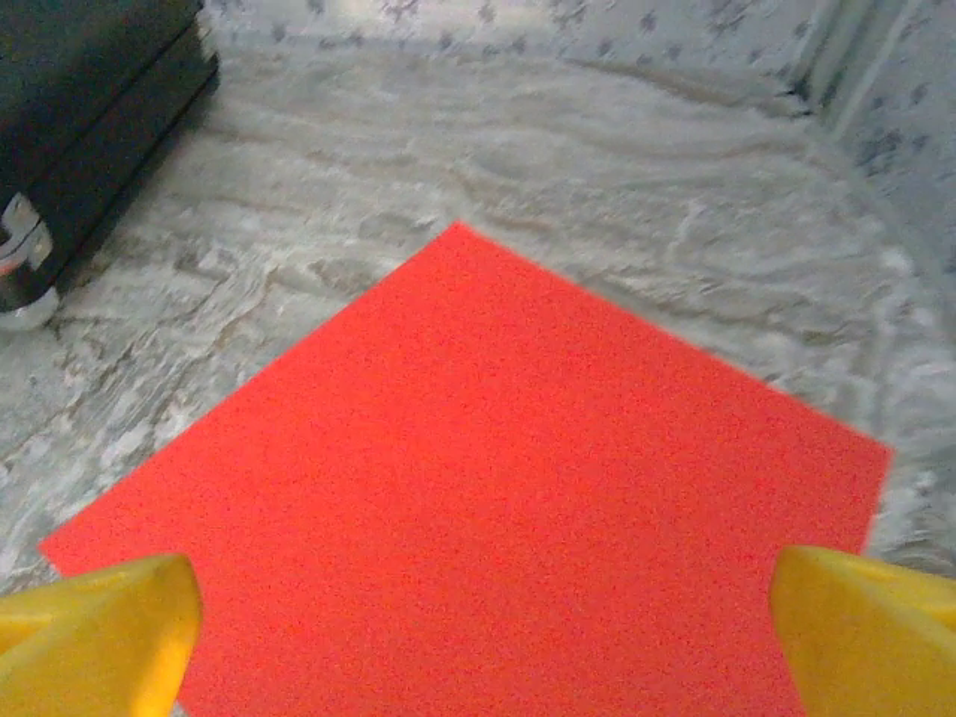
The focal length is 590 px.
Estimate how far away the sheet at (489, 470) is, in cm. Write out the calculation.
Physical size ≈ 25.0 cm
Edges: (138, 470), (886, 470)
Size in pixels = 886 − 138 = 748 px
Depth = focal length × physical size ÷ size in pixels = 590 × 25.0 ÷ 748 = 19.7 cm
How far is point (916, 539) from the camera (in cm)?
18.6
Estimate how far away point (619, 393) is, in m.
0.215
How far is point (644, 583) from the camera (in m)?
0.170
